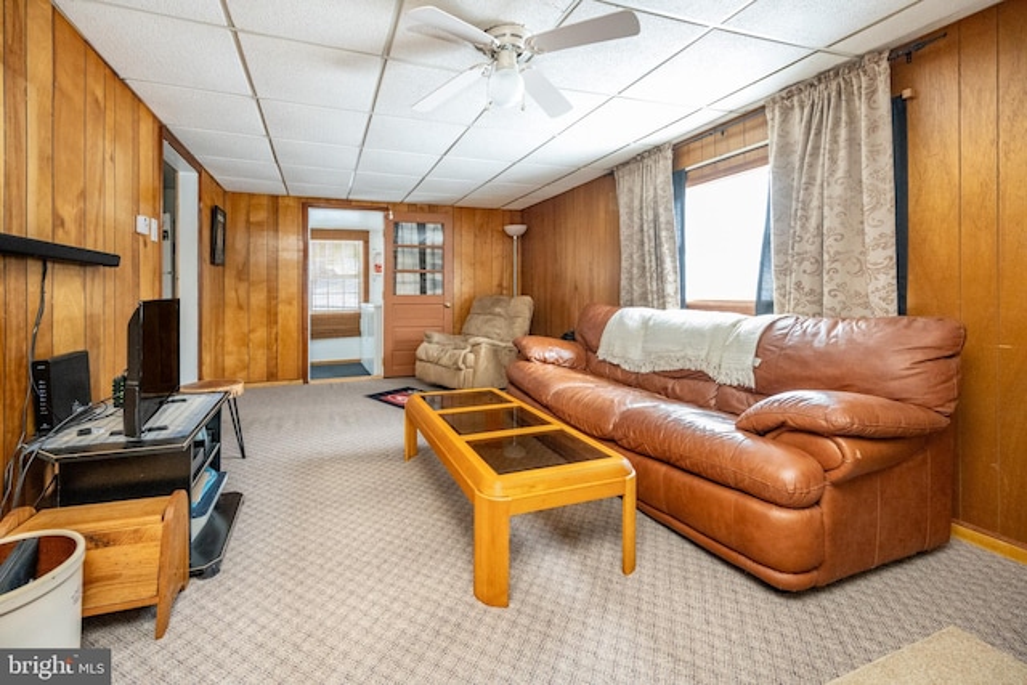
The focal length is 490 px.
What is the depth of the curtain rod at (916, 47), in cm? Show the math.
Edge pixels: (889, 61), (947, 34)
True span ≈ 29.6 cm
Apparent span = √((947 − 889)² + (61 − 34)²) = 64 px
Depth = focal length × true span / apparent span = 490 × 29.6 / 64 = 226.6 cm
